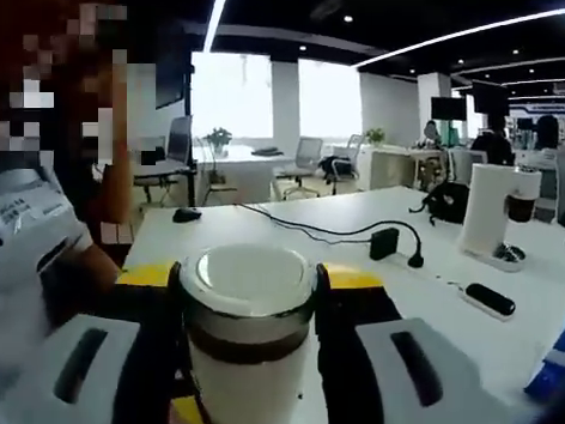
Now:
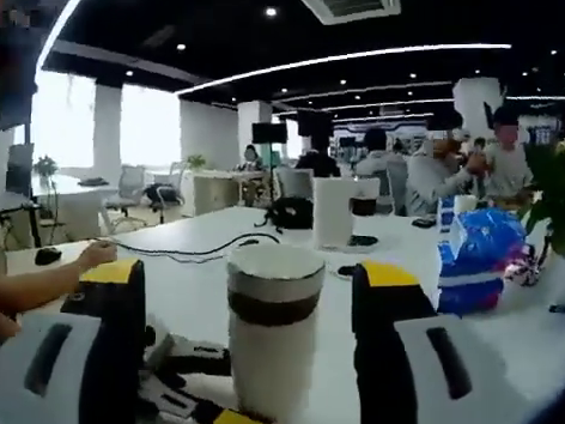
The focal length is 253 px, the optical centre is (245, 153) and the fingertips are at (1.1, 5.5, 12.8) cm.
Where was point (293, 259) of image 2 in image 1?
[275, 280]
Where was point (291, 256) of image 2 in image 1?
[271, 275]
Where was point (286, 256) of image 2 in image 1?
[264, 274]
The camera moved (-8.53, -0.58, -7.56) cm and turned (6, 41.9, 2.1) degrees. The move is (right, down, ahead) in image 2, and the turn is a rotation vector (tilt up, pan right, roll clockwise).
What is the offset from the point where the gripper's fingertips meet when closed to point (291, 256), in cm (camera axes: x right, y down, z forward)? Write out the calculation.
Same point in image 1: (271, 275)
Lens distortion: small
With the camera's turn undone = (271, 275) rotated by (-6, -41.9, -2.1) degrees = (62, 347)
Shift in x = 62 - 291 = -229 px
Pixels from centre = 62 - 245 = -183 px
Depth = (focal length · move right - pixels from centre · move ahead) / shift = (253 · (-8.53) - (-183) · (-7.56)) / (-229) = (-2158.09 - 1383.48) / (-229) = -3541.57 / (-229) = 15.5 cm
Right of the camera ≈ 3.0 cm
Down from the camera ≈ 6.8 cm
Offset = (right, down, depth) - fingertips = (3.0, 6.8, 15.5) - (1.1, 5.5, 12.8) = (1.9, 1.3, 2.7) cm
Between the fingers? no
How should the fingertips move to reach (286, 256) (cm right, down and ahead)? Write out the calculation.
Same point in image 1: (264, 274)
Lens distortion: small
With the camera's turn undone = (264, 274) rotated by (-6, -41.9, -2.1) degrees = (51, 350)
Shift in x = 51 - 286 = -235 px
Pixels from centre = 51 - 245 = -194 px
Depth = (focal length · move right - pixels from centre · move ahead) / shift = (253 · (-8.53) - (-194) · (-7.56)) / (-235) = (-2158.09 - 1466.64) / (-235) = -3624.73 / (-235) = 15.4 cm
Right of the camera ≈ 2.7 cm
Down from the camera ≈ 6.7 cm
Offset = (right, down, depth) - fingertips = (2.7, 6.7, 15.4) - (1.1, 5.5, 12.8) = (1.6, 1.2, 2.6) cm
Between the fingers? no
